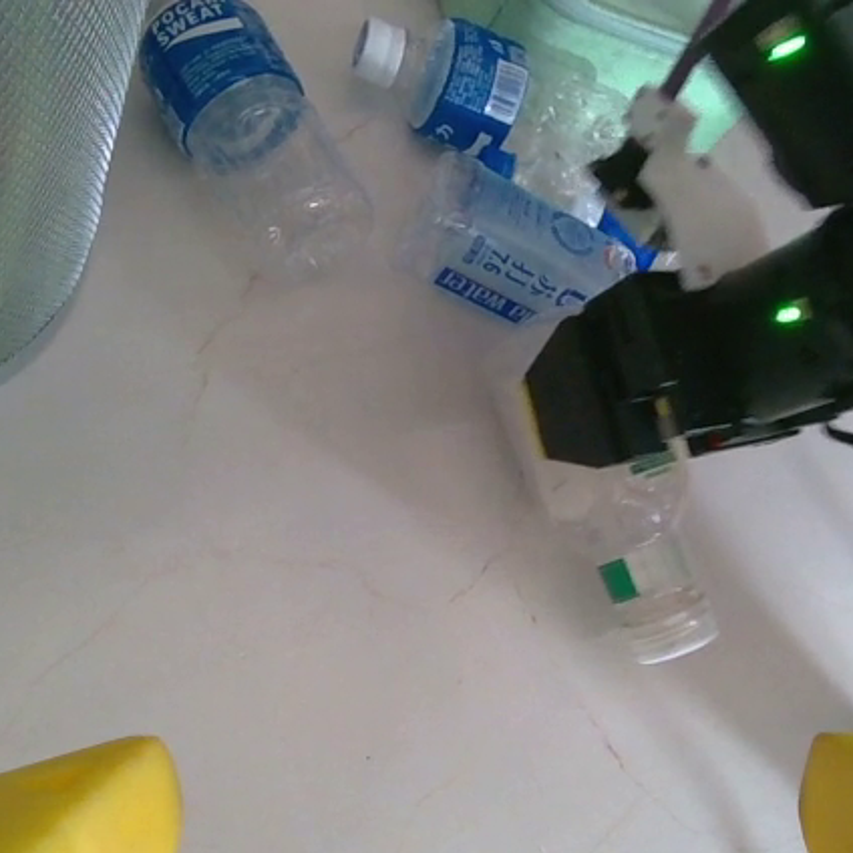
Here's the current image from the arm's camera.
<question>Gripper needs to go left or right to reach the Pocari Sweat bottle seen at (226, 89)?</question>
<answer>left</answer>
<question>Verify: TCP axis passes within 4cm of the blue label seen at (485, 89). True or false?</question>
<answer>false</answer>
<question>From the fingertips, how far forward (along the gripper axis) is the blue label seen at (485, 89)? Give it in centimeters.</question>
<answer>40.5cm</answer>
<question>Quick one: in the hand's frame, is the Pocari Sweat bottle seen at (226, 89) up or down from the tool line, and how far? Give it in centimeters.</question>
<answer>7.8cm up</answer>
